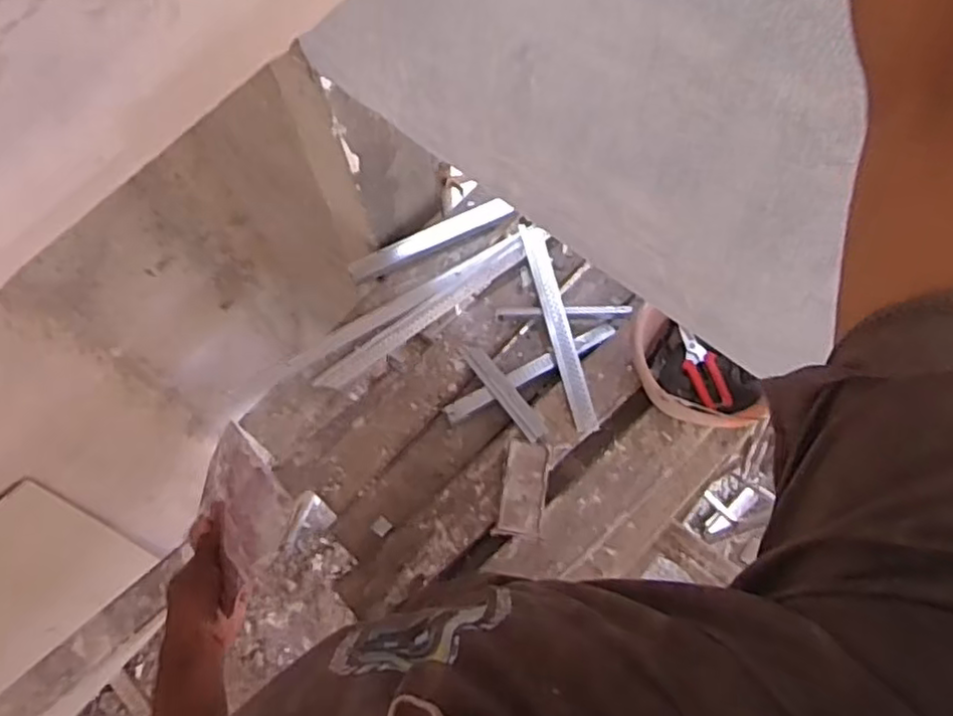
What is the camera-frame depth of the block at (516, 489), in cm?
111.9
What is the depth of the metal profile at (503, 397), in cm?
121.4
